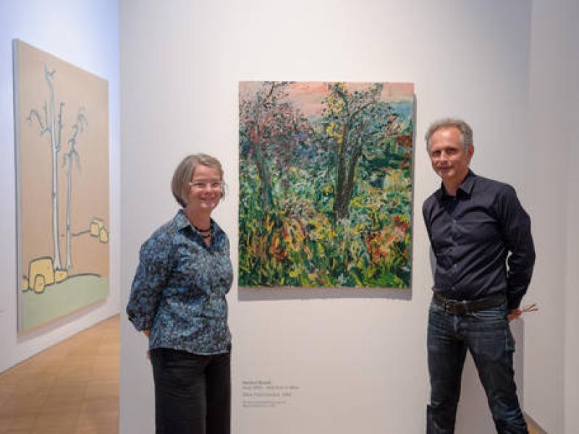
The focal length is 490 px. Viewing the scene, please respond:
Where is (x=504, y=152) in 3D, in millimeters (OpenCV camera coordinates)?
(1166, -352, 2679)

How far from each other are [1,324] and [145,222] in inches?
94.0

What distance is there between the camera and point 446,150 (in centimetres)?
222

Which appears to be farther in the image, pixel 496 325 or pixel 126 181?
pixel 126 181

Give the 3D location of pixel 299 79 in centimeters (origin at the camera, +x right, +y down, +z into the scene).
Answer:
(6, -74, 267)

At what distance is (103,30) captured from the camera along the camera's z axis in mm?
5853

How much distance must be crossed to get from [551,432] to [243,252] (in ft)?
7.25

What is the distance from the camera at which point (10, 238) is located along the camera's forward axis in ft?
14.1

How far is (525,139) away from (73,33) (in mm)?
4673

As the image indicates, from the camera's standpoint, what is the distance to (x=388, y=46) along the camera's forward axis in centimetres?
266

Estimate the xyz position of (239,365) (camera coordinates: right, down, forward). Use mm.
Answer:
(-279, 826, 2743)

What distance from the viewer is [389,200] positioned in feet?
8.72

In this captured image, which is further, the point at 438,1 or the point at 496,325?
the point at 438,1

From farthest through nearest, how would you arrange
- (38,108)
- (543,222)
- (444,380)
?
(38,108)
(543,222)
(444,380)

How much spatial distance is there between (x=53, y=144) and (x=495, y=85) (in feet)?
13.5

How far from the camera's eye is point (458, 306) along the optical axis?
7.25 ft

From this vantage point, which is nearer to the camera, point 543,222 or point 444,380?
point 444,380

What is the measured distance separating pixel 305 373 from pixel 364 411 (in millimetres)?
394

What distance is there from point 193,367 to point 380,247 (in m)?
1.25

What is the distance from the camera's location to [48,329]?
493 cm

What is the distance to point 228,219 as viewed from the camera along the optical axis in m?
2.69

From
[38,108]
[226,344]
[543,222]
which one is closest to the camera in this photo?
[226,344]

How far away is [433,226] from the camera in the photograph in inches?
93.5
